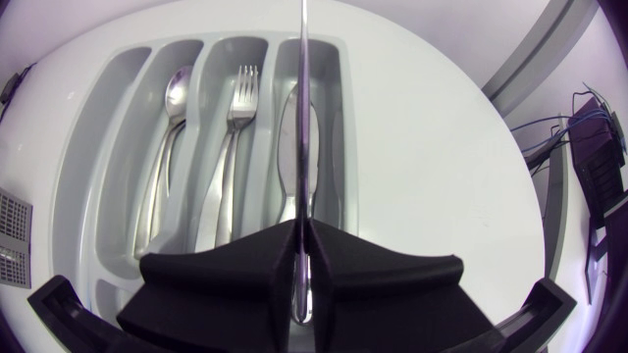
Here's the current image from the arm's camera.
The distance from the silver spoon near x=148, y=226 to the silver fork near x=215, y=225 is 0.067 metres.
